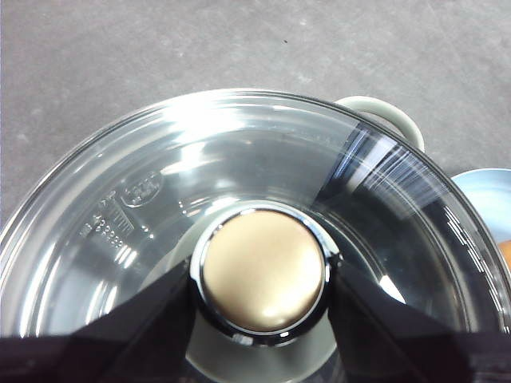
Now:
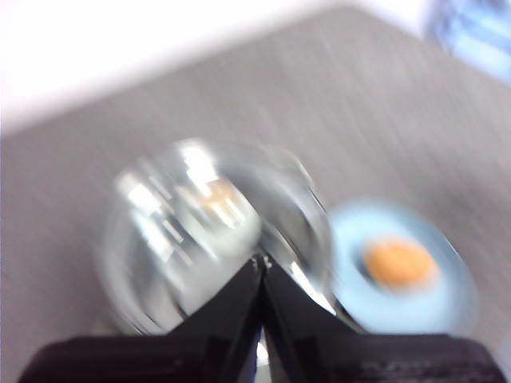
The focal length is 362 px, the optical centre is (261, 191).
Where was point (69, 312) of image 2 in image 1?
out of view
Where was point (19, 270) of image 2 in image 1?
out of view
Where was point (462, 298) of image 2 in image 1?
out of view
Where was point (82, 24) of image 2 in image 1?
out of view
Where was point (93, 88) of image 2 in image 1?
out of view
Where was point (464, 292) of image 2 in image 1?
out of view
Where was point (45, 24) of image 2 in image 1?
out of view
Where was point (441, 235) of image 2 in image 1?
out of view
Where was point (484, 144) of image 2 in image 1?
out of view
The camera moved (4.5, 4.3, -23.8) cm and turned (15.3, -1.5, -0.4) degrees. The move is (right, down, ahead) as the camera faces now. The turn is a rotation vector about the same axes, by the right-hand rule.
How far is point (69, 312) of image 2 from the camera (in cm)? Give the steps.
Match in image 1: out of view, so can't triangulate
Estimated depth: about 47.1 cm
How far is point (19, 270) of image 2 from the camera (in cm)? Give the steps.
Match in image 1: out of view, so can't triangulate
Estimated depth: about 50.9 cm
